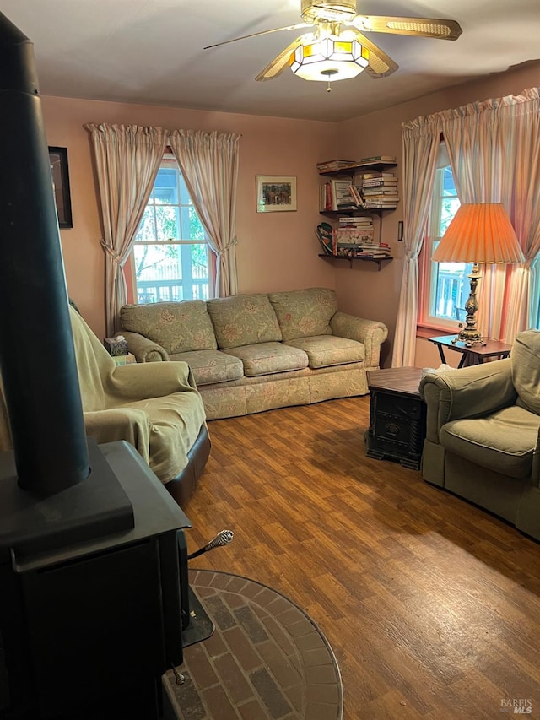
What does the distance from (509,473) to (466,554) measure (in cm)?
42

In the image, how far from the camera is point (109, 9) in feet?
8.07

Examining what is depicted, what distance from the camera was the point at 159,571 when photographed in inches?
51.9

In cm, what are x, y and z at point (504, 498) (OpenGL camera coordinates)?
(113, -66, -262)

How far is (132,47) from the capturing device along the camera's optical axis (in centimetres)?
297

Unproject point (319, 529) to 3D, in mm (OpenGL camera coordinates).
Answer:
(238, -818, -2637)

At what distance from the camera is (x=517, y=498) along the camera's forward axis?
8.41ft

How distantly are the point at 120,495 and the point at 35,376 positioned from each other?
0.35 metres

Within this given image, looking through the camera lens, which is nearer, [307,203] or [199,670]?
[199,670]

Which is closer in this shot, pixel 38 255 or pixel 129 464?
pixel 38 255

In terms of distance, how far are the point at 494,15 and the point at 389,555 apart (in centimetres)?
256

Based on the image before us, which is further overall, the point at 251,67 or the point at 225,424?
the point at 225,424

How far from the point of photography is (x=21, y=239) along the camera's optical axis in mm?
1197

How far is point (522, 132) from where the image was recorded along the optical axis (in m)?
3.41

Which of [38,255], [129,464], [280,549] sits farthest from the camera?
[280,549]

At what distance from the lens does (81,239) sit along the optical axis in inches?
171

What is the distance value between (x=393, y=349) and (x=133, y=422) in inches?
112

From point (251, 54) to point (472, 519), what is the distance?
2779 millimetres

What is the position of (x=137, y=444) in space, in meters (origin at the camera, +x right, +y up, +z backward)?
(-0.60, -0.38, -2.47)

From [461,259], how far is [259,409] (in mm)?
1881

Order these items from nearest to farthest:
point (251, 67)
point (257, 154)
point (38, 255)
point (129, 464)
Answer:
point (38, 255), point (129, 464), point (251, 67), point (257, 154)

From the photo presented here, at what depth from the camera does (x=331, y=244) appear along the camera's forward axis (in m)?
5.28

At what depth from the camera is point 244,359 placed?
14.0 ft
